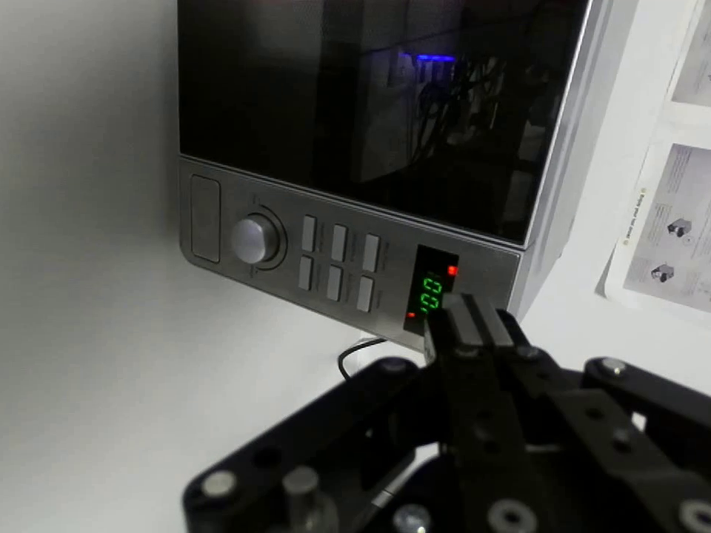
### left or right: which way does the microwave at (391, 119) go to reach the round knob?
Left

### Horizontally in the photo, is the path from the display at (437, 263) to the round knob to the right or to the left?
Left

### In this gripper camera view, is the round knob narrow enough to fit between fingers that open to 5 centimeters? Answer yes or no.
Yes

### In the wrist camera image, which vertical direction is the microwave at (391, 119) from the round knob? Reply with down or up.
Up

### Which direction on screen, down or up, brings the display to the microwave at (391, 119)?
Up

